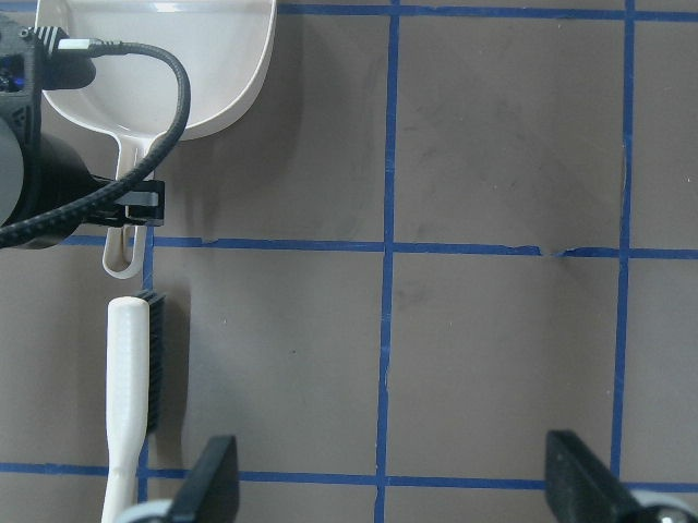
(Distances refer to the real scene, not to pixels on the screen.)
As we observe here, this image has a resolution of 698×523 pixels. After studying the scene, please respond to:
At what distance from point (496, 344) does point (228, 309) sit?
274 mm

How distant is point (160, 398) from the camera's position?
0.52m

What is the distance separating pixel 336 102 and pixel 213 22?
0.15 meters

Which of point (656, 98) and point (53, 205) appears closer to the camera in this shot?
point (53, 205)

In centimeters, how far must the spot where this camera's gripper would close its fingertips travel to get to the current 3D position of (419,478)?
39.4

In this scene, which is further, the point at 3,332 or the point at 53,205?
the point at 3,332

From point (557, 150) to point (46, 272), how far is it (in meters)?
0.53

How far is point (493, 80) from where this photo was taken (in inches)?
19.84

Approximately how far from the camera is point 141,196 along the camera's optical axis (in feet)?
1.10

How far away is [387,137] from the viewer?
0.51 metres

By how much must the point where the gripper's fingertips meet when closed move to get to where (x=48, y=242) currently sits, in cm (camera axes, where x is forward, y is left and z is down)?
(14.2, 19.5, -6.9)

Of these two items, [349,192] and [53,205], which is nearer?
[53,205]

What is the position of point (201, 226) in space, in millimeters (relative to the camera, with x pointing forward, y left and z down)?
(511, 156, -32)

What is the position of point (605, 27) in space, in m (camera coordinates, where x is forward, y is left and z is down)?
(0.501, -0.250, -0.230)

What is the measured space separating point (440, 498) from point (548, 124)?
39.4 cm

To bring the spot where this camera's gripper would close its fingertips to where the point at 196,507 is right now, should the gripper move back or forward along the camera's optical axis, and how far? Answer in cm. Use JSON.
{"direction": "back", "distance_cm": 5.1}

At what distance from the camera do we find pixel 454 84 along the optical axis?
505mm

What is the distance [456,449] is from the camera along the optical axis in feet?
1.68

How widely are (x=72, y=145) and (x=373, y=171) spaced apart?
307 mm

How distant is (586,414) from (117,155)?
1.780ft

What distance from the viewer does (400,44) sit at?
19.87 inches

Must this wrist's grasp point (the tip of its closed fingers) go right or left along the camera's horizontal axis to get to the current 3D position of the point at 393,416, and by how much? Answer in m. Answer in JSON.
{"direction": "right", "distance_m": 0.027}

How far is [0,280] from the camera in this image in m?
0.51

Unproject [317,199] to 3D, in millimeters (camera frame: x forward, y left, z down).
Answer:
(509, 38, -59)

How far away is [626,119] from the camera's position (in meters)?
0.50
